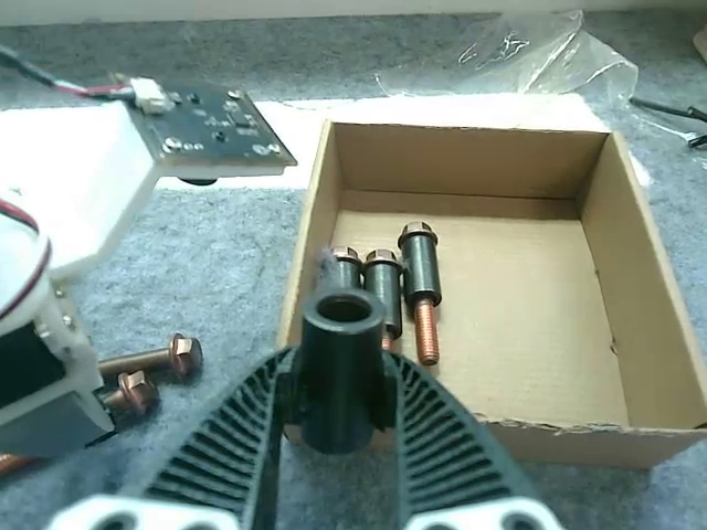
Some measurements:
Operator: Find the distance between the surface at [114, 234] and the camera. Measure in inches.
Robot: 4.8 inches.
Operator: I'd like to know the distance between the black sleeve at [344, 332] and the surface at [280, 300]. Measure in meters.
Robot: 0.157 meters.
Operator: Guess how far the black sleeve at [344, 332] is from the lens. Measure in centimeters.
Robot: 9.8 centimeters.
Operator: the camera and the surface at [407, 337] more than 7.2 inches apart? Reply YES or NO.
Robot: YES.
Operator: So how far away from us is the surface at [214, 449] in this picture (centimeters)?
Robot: 8.6 centimeters.
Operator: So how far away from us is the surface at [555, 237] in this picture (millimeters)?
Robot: 271 millimeters.
